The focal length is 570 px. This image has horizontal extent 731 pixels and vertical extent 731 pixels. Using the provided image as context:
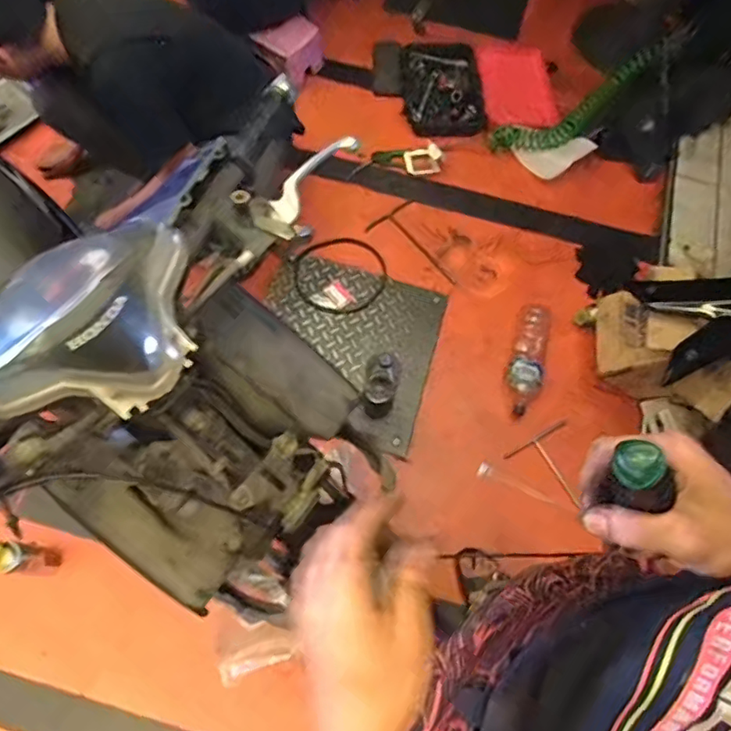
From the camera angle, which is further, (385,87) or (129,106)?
(385,87)

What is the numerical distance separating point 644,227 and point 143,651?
1965 mm

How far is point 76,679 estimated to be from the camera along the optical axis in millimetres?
1306

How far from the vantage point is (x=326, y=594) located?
0.334 m

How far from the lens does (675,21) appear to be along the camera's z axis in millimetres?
1732

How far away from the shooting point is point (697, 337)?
1.356 m

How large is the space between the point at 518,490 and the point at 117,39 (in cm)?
146.6

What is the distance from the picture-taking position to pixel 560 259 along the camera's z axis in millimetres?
1805

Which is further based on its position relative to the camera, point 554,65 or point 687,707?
point 554,65

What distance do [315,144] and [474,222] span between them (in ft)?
2.191

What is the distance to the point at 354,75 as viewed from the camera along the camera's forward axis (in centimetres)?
213.1

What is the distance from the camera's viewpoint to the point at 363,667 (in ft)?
1.062

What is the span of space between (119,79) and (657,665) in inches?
59.70

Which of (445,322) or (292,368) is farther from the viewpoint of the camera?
(445,322)

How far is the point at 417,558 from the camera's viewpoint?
33.3 cm

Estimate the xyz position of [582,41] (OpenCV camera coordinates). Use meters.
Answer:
(0.746, -1.114, 1.966)

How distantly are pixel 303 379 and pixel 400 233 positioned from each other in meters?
1.183

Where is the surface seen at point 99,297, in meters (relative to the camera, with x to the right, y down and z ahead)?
(-0.210, -0.053, 0.452)

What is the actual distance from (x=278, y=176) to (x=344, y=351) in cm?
68.8

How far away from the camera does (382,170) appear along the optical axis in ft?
6.492

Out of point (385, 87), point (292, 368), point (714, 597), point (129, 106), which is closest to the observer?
point (714, 597)

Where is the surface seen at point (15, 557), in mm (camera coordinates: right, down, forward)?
(-725, 397, 1182)

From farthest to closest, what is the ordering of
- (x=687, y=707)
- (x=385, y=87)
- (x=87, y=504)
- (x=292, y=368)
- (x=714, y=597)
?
1. (x=385, y=87)
2. (x=292, y=368)
3. (x=87, y=504)
4. (x=714, y=597)
5. (x=687, y=707)
